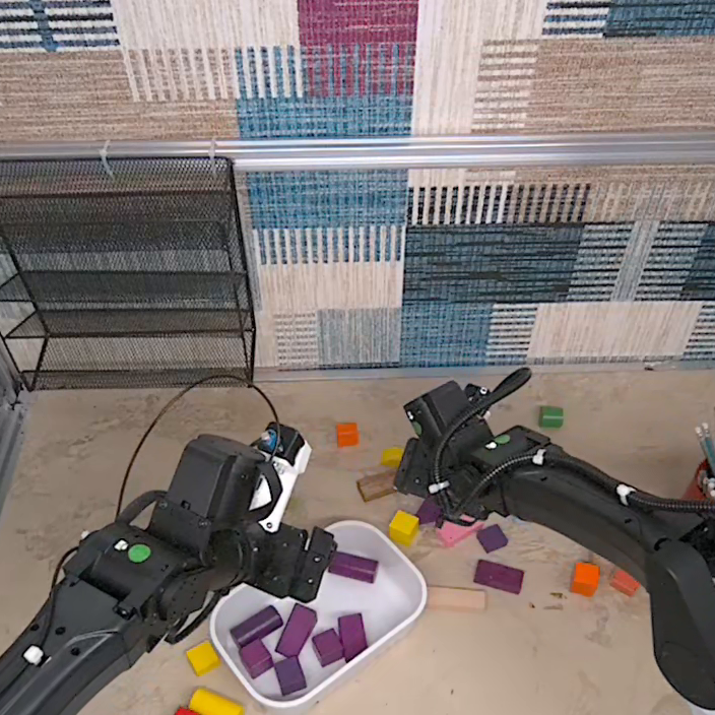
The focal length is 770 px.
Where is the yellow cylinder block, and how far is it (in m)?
(229, 714), 0.872 m
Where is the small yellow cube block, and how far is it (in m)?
(202, 661), 0.913 m
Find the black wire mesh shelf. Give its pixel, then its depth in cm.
(61, 249), 108.0 cm
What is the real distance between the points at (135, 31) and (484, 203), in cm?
48.2
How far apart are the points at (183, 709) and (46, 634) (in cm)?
43.1
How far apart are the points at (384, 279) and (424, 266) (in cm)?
6.2
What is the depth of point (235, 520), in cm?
60.4
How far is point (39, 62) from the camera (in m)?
0.88
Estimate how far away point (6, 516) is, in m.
1.09
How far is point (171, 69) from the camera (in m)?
0.88
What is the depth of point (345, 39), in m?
0.87
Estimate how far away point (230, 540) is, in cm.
63.3
